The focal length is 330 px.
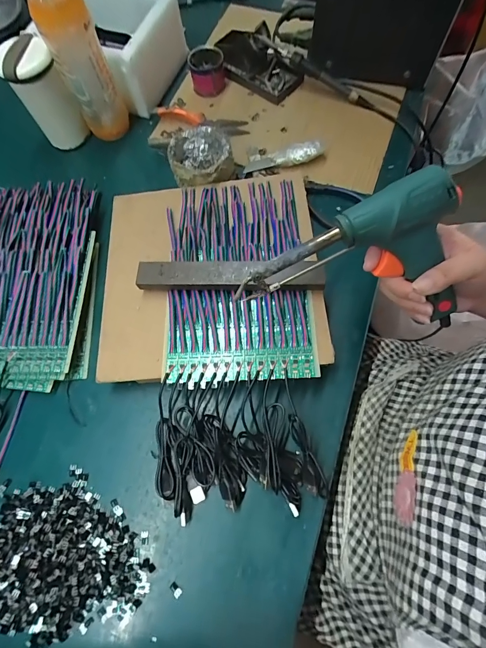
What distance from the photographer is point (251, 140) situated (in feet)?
1.74

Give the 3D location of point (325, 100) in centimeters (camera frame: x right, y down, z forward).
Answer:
(13.3, -35.9, 53.7)

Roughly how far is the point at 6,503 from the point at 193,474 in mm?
204

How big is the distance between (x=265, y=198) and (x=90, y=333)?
28.0 centimetres

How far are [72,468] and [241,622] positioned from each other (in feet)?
0.73

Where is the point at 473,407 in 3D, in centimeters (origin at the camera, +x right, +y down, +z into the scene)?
(16.7, 6.0, 24.2)

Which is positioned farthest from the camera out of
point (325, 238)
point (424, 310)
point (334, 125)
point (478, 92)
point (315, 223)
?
point (478, 92)

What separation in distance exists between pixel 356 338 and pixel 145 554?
0.31 meters

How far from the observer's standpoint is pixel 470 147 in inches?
54.33

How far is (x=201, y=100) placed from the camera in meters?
0.57

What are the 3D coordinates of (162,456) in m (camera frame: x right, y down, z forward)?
(-0.085, 0.140, 0.353)

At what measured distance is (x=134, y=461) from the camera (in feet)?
1.19

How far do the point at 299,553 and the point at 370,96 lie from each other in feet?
2.08

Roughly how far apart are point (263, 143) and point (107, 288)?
1.133ft

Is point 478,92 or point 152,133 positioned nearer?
point 152,133

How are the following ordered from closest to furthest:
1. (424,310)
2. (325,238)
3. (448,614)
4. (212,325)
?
(448,614) < (325,238) < (424,310) < (212,325)

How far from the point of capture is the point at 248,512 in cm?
33.1

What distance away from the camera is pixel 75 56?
0.44 metres

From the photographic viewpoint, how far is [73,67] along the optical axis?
1.474ft

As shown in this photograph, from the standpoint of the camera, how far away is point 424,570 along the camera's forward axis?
0.21 m

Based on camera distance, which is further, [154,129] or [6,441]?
[154,129]

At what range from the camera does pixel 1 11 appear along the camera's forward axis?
677 millimetres

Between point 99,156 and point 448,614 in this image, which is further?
point 99,156
